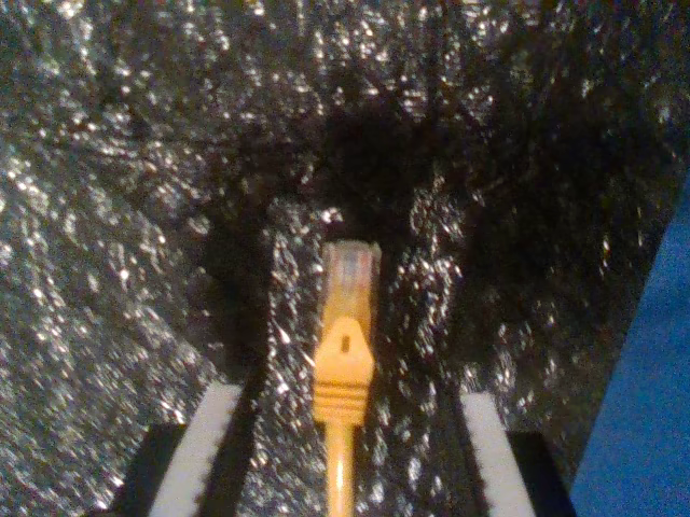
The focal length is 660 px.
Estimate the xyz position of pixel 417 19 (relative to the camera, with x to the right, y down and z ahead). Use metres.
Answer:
(0.013, -0.046, 0.128)

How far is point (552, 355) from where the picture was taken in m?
0.158

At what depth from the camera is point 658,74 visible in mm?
133

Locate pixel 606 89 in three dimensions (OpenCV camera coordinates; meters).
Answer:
(0.051, -0.034, 0.134)

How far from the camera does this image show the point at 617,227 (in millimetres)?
146

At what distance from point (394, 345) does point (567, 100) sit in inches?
2.60

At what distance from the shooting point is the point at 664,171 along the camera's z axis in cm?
14.1

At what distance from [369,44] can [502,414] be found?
94 mm

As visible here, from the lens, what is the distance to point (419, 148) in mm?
137

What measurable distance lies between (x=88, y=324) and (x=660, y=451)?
16.1 cm

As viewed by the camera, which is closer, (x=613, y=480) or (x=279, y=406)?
(x=279, y=406)

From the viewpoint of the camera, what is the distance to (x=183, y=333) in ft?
0.498

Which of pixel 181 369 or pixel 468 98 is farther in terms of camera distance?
pixel 181 369

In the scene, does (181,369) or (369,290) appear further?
(181,369)

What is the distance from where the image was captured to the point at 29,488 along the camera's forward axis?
0.549ft

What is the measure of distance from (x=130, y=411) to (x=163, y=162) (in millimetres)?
63

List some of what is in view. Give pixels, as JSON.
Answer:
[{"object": "cable", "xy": [343, 377]}]

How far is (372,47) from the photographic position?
129 millimetres
